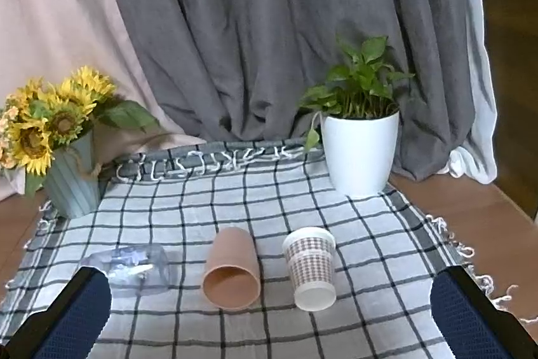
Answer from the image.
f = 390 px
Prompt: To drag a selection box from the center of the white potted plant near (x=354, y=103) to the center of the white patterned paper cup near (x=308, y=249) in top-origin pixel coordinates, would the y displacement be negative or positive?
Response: Positive

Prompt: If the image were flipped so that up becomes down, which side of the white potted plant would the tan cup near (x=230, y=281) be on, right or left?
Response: Left

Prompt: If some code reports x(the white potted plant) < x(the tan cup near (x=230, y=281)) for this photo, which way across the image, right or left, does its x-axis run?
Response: Left

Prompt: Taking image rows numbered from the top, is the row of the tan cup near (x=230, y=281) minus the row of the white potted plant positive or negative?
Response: Positive

